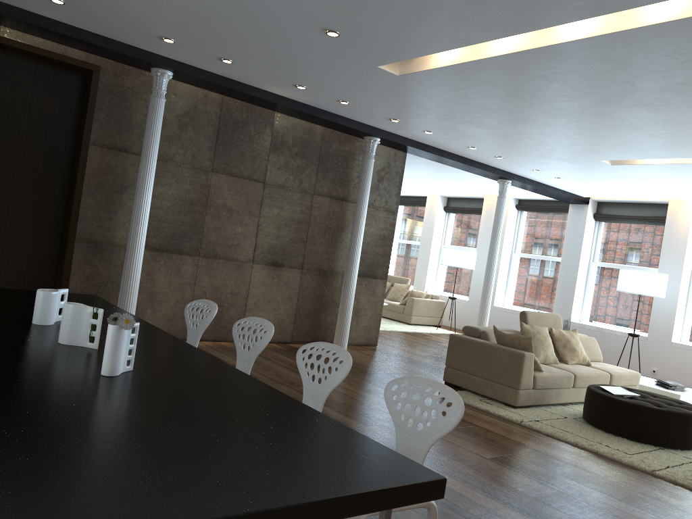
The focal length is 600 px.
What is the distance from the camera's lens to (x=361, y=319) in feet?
28.4

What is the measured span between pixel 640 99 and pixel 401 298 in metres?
8.61

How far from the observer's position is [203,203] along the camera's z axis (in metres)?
6.97

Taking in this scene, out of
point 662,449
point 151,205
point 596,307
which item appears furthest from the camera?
point 596,307

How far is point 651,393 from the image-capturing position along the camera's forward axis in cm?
609

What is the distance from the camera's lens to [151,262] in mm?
6660

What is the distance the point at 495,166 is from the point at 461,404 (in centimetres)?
759

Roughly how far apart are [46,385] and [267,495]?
0.99m

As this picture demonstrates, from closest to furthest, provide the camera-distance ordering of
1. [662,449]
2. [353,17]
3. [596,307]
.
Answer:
[353,17] → [662,449] → [596,307]

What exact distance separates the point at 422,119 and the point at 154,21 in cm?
323

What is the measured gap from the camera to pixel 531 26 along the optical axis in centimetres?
403

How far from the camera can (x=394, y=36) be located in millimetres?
4589

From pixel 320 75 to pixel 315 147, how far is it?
78.0 inches

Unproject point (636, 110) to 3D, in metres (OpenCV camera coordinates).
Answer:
(2.66, -1.36, 5.49)

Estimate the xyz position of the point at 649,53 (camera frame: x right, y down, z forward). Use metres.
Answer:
(2.11, -1.43, 4.16)

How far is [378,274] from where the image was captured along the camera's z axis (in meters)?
8.75

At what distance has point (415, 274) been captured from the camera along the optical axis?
1458 cm

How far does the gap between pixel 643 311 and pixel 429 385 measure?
374 inches

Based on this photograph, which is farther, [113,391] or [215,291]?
[215,291]

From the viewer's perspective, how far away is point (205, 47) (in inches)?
220

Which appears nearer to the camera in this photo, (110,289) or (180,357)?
(180,357)

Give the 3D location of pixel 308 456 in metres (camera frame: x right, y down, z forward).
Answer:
(-0.10, 0.54, 1.66)

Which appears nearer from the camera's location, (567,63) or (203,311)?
(203,311)
